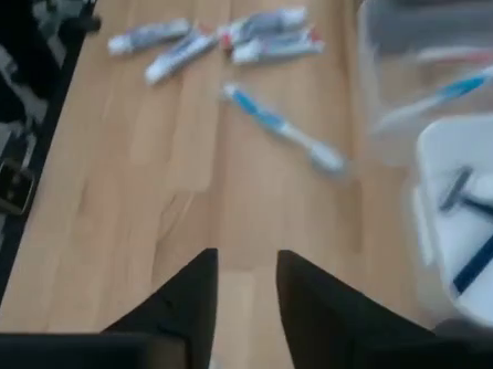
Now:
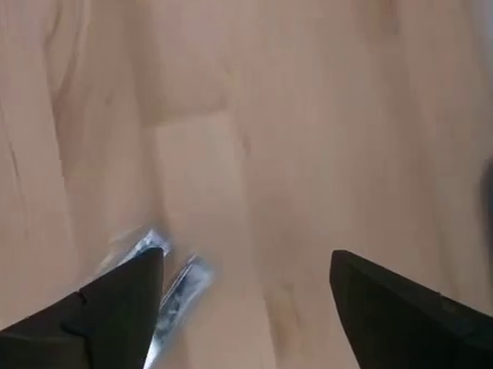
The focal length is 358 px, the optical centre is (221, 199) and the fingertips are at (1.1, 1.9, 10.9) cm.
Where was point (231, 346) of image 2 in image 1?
out of view
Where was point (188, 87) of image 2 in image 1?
[234, 254]
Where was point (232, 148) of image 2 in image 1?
[250, 295]
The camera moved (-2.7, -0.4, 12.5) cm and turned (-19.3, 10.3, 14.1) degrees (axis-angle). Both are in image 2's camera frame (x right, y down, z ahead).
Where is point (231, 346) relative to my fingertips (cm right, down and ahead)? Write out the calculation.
In image 1: out of view, so can't triangulate
Estimated depth ≈ 17.2 cm
Right of the camera = (x - centre x) * depth / focal length = (231 - 221) * 17.2 / 358 = 0.5 cm
Down from the camera = (y - centre y) * depth / focal length = (346 - 199) * 17.2 / 358 = 7.1 cm
Offset = (right, down, depth) - fingertips = (0.5, 7.1, 17.2) - (1.1, 1.9, 10.9) = (-0.6, 5.2, 6.3) cm
Would the fingertips close on that exact spot? no
